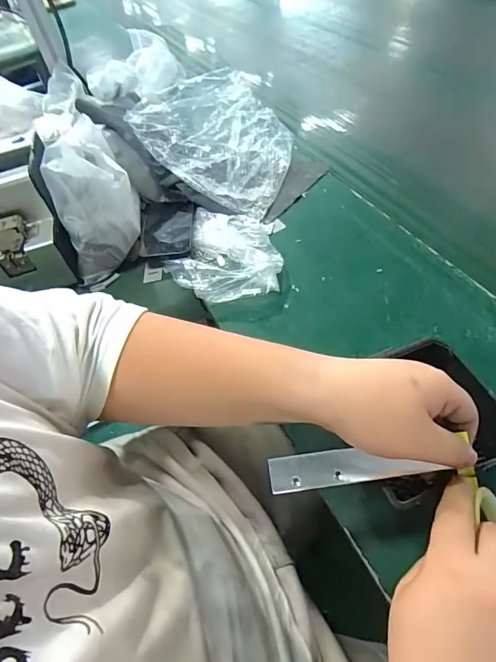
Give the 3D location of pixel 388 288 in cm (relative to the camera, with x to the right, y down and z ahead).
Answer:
(16.9, -5.3, 50.3)

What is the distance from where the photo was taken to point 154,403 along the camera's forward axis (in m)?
0.335

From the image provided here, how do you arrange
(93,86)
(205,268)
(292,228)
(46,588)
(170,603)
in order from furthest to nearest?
(93,86), (292,228), (205,268), (170,603), (46,588)

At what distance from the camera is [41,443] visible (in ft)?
0.878

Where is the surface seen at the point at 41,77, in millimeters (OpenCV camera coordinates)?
(-840, -1034, 1594)

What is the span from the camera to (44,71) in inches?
61.92

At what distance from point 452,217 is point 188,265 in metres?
0.370

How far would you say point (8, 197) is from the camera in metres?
0.510

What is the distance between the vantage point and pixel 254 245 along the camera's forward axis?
55.1 centimetres

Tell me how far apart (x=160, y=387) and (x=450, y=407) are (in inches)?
8.48

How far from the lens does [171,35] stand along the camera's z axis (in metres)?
1.324

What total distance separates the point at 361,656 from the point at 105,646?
0.372 metres

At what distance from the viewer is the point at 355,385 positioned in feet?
0.936

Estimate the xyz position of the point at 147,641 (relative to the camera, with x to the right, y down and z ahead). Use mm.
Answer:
(-64, 194, 265)

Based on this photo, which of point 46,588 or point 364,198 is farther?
point 364,198

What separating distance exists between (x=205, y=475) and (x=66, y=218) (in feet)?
1.231

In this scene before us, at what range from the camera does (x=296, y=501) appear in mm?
559

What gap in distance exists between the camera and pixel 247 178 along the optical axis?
2.239ft

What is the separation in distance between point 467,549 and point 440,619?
41 mm

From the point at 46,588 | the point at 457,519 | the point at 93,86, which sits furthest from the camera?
the point at 93,86

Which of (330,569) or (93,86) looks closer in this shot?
(330,569)

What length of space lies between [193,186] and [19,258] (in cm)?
27.1

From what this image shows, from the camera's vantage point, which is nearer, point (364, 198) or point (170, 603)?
point (170, 603)
